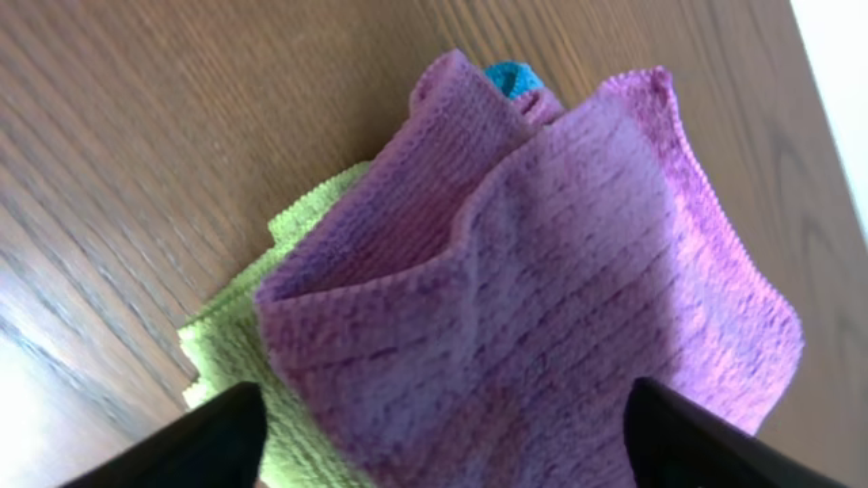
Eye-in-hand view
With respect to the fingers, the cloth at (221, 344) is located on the left.
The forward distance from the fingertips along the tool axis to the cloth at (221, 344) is 3.7 centimeters.
